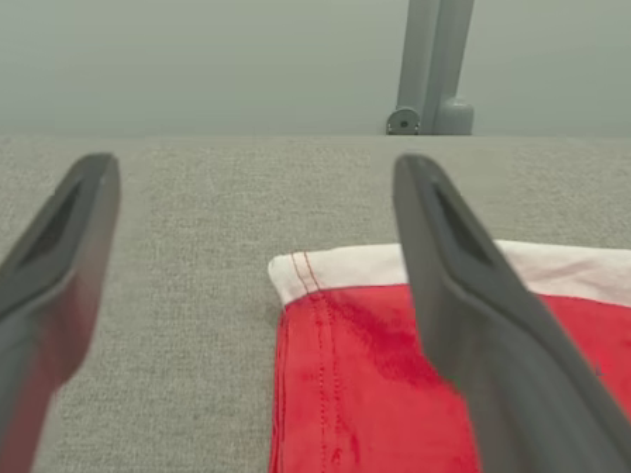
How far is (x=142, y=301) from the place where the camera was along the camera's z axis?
296mm

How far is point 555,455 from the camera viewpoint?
0.069 metres

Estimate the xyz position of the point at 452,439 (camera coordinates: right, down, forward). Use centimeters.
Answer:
(4.3, 6.5, 23.9)

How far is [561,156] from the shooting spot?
1.431 feet

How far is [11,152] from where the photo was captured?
0.399 metres

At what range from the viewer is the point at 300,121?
75.2 cm

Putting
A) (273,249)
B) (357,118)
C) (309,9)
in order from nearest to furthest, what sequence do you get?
(273,249), (309,9), (357,118)

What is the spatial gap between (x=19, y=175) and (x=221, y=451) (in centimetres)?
21.6

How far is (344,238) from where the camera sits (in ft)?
1.117

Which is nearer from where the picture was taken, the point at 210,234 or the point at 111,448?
the point at 111,448

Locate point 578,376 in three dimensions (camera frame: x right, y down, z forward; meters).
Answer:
(0.026, 0.014, 0.075)

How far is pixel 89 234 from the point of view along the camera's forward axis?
0.086 meters

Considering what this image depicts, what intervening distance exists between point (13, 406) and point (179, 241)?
26.4cm

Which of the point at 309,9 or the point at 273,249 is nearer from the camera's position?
the point at 273,249

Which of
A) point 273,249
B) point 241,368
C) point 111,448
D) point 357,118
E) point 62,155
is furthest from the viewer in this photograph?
point 357,118

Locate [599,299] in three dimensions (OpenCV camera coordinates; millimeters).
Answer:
(105, 22, 277)

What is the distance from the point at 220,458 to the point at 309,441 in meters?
0.032

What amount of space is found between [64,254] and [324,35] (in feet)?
2.121

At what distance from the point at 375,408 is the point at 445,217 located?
164 mm

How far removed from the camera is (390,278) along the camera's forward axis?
11.00 inches

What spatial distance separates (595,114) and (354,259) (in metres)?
0.615

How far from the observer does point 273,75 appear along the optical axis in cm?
71.4

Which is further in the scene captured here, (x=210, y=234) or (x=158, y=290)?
(x=210, y=234)
